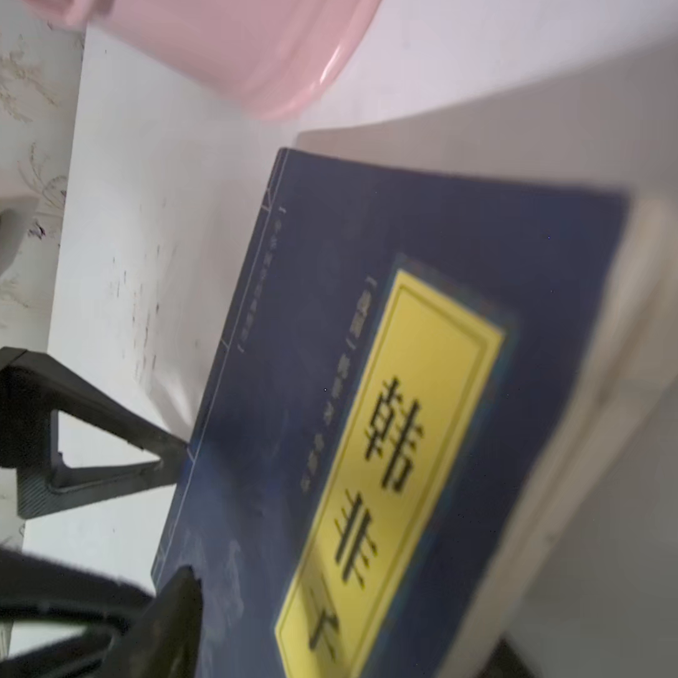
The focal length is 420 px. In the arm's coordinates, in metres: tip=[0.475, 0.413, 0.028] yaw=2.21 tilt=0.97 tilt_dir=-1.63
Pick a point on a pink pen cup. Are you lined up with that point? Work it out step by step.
Pink pen cup: at (265, 38)
Spot straight below the gripper: (302, 591)
Offset right in the picture ≈ -0.020 m
Offset up in the picture ≈ 0.139 m
Picture right, in the arm's axes = (cos(yaw), sin(yaw)) = (cos(2.21), sin(2.21)) = (-0.597, 0.803)
Picture up, in the arm's axes = (-sin(yaw), cos(yaw)) = (-0.803, -0.597)
Move = offset right × picture right + offset up × picture up = -0.020 × (-0.597, 0.803) + 0.139 × (-0.803, -0.597) = (-0.100, -0.099) m
Target = tip + move = (0.475, 0.413) + (-0.100, -0.099) = (0.375, 0.314) m
Distance to move = √((-0.100)² + (-0.099)²) = 0.141 m
Lined up (within 0.02 m)? 0.141 ≥ 0.02, so no
